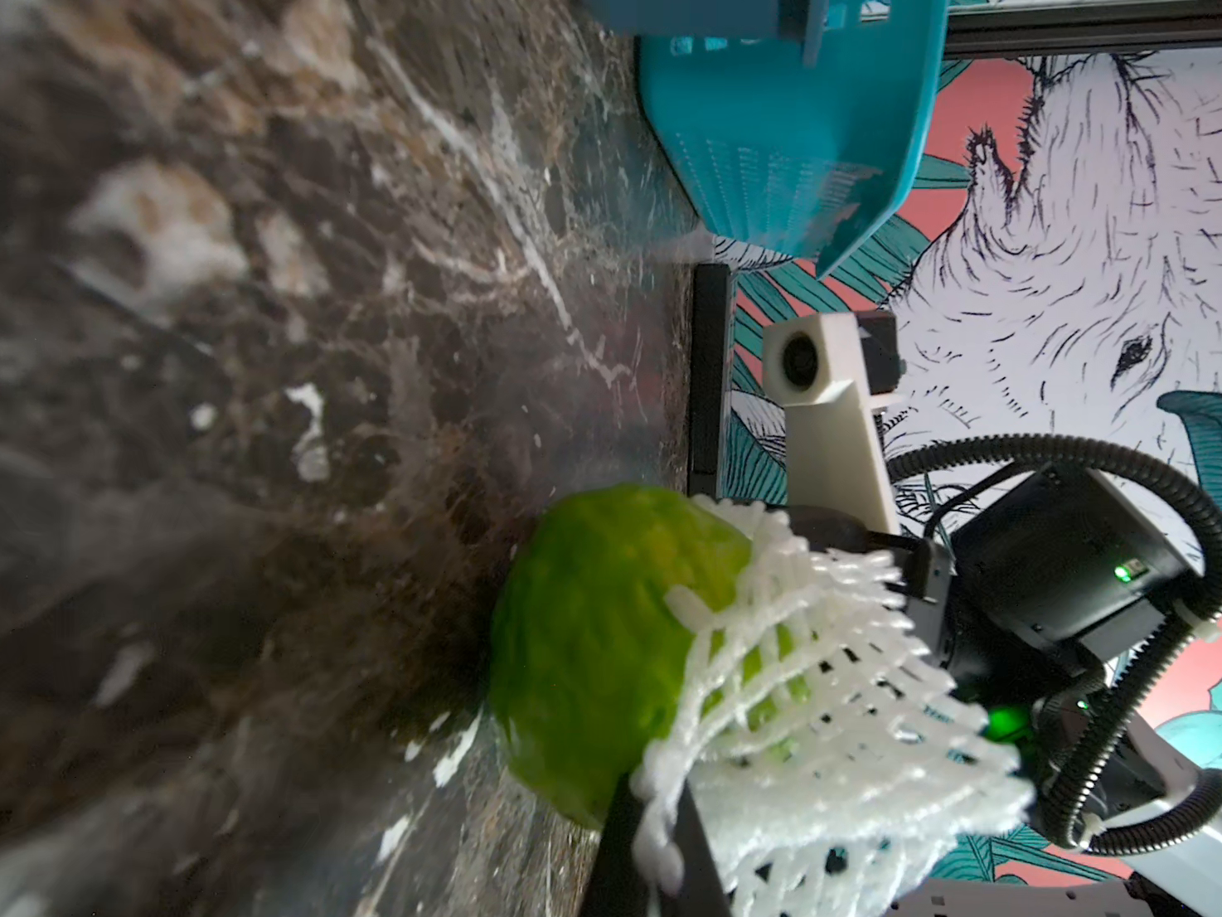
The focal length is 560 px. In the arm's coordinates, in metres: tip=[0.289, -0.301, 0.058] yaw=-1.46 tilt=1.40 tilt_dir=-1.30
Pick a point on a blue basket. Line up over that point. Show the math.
Blue basket: at (792, 147)
Spot straight below the gripper: (649, 798)
Gap right in the picture ~ 0.178 m
Gap up in the picture ~ 0.127 m
Picture right, in the arm's axes = (cos(yaw), sin(yaw)) = (cos(-1.46), sin(-1.46)) = (0.111, -0.994)
Picture up, in the arm's axes = (-sin(yaw), cos(yaw)) = (0.994, 0.111)
Move = gap right * picture right + gap up * picture up = 0.178 * (0.111, -0.994) + 0.127 * (0.994, 0.111) = (0.146, -0.163) m
Goal = tip + move = (0.289, -0.301) + (0.146, -0.163) = (0.435, -0.464) m
Distance to move = sqrt(0.146**2 + (-0.163)**2) = 0.219 m
Lined up before moving (within 0.02 m)? 0.219 >= 0.02, so no
